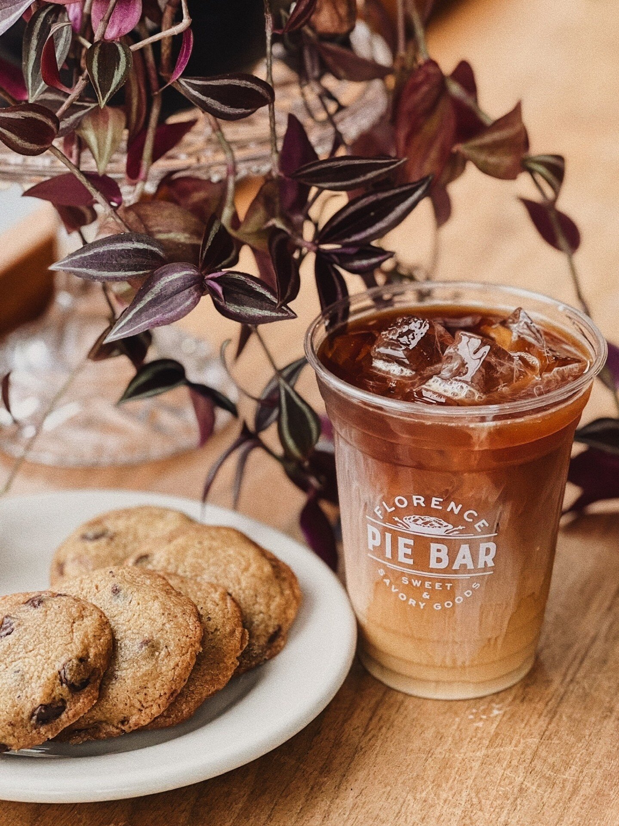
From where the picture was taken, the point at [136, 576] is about 20.0 inches away.
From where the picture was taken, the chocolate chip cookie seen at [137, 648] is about 19.1 inches away.
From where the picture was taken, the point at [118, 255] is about 19.0 inches away.
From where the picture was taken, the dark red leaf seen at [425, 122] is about 21.9 inches away.
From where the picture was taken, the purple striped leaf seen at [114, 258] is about 19.0 inches away.
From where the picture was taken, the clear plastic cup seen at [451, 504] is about 19.3 inches away.
